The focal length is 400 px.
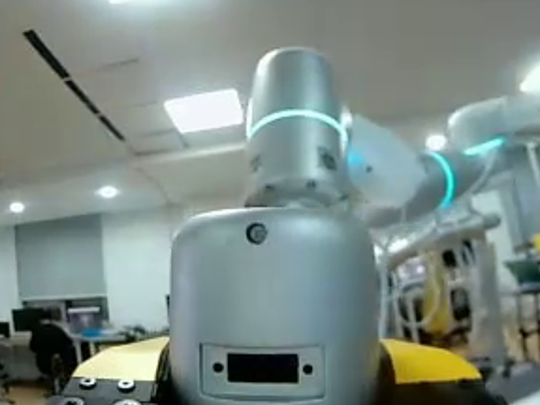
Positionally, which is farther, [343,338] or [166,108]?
[166,108]

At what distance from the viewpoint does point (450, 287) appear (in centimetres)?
403.5

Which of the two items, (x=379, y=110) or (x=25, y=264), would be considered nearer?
(x=379, y=110)

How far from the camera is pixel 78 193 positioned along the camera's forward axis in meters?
4.443

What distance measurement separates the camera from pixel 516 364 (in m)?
1.860

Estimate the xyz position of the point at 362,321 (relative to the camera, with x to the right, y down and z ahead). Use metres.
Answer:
(0.019, 0.025, 0.080)

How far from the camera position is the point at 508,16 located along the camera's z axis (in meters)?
2.454

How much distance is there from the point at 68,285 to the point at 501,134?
525.7 centimetres

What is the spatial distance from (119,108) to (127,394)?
3281 mm

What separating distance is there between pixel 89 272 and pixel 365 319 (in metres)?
5.359

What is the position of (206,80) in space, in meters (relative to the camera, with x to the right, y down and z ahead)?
(-0.490, -0.920, 2.897)

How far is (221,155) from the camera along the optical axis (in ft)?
13.615

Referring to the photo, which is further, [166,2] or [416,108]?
[416,108]

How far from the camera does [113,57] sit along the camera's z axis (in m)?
2.386

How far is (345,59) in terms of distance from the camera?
114.20 inches

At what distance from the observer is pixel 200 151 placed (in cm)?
402.2

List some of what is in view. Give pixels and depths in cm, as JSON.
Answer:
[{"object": "probe", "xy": [275, 385], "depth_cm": 7.4}]

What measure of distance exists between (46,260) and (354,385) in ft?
18.556
